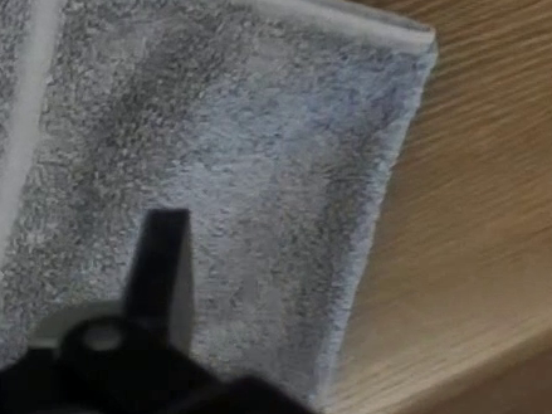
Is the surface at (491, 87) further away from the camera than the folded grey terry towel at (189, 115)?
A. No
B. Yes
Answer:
B
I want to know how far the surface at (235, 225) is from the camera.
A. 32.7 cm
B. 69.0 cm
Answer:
A
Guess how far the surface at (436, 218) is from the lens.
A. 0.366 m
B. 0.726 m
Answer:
A
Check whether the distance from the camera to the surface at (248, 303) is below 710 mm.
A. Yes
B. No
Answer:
A
